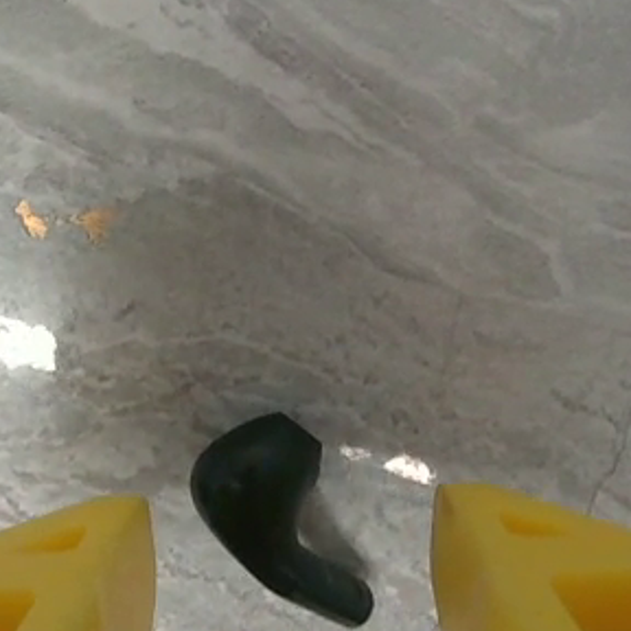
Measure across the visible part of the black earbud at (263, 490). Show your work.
Physical size ≈ 2.3 cm
Edge pixels: (241, 426), (301, 602)
Size in the image = √((301 - 241)² + (602 - 426)²) = 186 px
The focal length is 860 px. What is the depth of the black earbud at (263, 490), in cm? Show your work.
Distance from the camera = focal length · physical size / size in the image = 860 · 2.3 / 186 = 10.6 cm
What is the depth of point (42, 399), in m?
0.108
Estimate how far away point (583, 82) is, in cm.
9.8
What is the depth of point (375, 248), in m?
0.103
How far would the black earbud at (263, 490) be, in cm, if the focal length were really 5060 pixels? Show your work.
Distance from the camera = focal length · physical size / size in the image = 5060 · 2.3 / 186 = 62.6 cm
